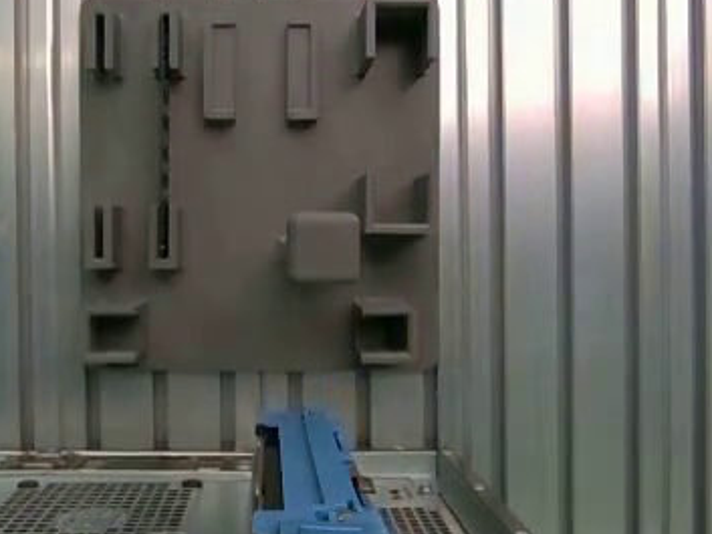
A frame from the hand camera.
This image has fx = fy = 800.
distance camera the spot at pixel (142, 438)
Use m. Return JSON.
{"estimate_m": 0.454}

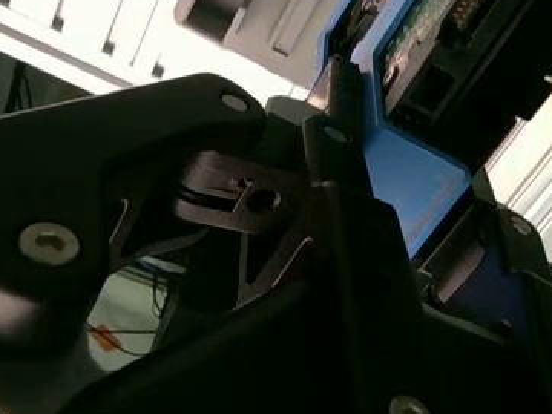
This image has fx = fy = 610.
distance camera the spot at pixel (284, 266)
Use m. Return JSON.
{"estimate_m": 0.100}

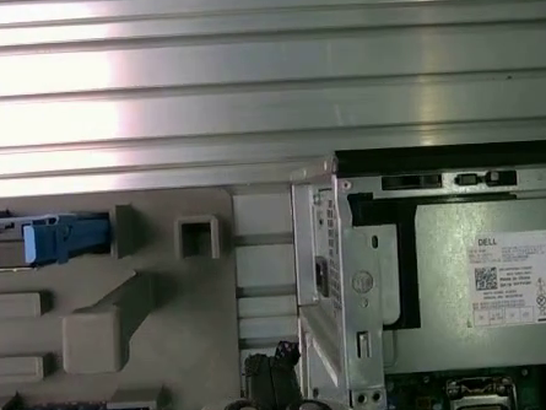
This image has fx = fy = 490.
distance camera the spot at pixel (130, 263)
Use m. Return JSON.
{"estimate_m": 0.362}

